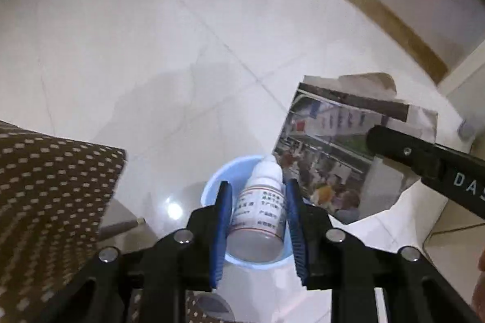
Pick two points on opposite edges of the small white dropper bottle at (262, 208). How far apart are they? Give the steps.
Real size ~ 2.2 cm
Endpoints: (236, 205), (285, 211)
Size in pixels = sqrt((285 - 236)**2 + (211 - 205)**2) = 49 px
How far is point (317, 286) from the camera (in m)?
0.065
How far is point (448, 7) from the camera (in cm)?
159.9
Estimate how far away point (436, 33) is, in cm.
131.1
